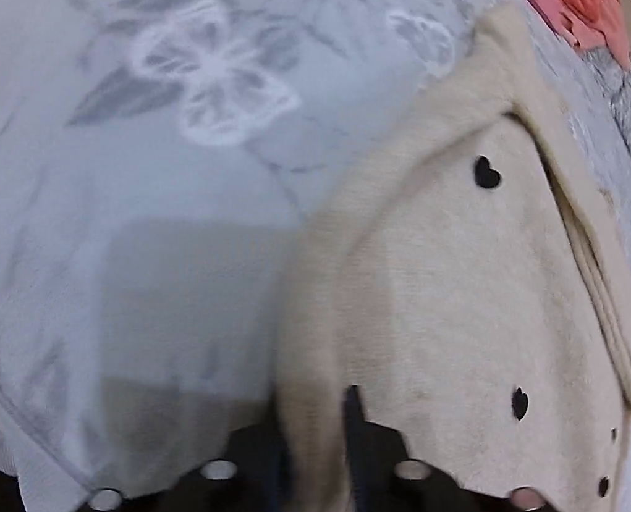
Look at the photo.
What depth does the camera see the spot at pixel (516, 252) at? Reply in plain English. The camera sees the spot at pixel (516, 252) at a depth of 19.9 centimetres.
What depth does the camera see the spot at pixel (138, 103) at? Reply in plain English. The camera sees the spot at pixel (138, 103) at a depth of 10.6 centimetres.
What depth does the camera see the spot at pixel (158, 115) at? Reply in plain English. The camera sees the spot at pixel (158, 115) at a depth of 11.0 centimetres.
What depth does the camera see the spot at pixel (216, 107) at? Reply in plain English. The camera sees the spot at pixel (216, 107) at a depth of 12.2 centimetres.
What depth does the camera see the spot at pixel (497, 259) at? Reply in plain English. The camera sees the spot at pixel (497, 259) at a depth of 18.4 centimetres.
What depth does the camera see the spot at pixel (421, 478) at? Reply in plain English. The camera sees the spot at pixel (421, 478) at a depth of 6.5 centimetres.
